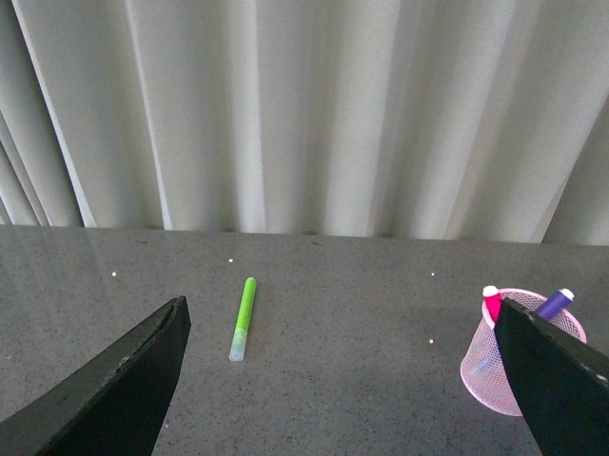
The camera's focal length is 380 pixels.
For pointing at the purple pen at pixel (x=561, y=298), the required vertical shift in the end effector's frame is down.
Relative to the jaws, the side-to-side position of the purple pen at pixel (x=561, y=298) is 24.6cm right.
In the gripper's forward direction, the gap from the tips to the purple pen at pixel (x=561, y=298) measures 21.2cm.
